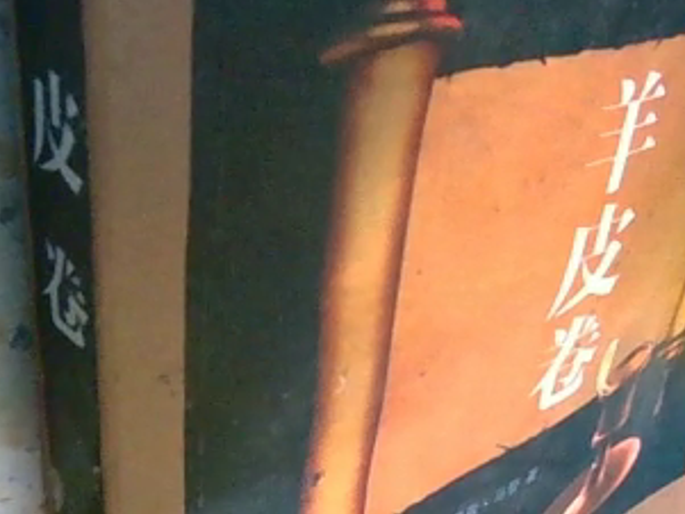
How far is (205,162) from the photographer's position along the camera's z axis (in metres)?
0.066

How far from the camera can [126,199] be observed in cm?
6.2

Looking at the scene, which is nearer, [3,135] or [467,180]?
[3,135]

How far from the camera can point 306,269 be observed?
7.9 cm

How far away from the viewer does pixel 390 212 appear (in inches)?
3.31

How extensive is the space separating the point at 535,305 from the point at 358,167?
0.044 metres

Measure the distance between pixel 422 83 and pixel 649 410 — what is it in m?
0.107

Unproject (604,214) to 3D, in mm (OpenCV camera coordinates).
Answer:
(34, -5, 117)

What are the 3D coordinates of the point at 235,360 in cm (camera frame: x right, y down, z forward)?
(-0.9, 0.9, 7.7)

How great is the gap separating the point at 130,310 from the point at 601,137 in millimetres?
65

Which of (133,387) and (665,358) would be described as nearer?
(133,387)

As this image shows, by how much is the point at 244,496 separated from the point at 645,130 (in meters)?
0.069

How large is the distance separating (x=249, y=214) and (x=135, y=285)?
0.036ft

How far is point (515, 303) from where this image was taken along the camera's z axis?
0.109 metres

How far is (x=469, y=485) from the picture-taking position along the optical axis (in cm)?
12.1

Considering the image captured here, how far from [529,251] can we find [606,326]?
3.3cm

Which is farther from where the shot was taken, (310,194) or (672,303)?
(672,303)

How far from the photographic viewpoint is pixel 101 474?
0.073 metres

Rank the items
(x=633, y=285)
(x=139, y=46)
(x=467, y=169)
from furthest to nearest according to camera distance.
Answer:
(x=633, y=285) → (x=467, y=169) → (x=139, y=46)

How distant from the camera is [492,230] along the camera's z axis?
99 millimetres

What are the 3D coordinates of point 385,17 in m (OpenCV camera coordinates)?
(0.003, -0.019, 0.073)

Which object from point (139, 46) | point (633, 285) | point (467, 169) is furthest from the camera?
point (633, 285)

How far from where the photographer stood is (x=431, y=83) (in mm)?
81
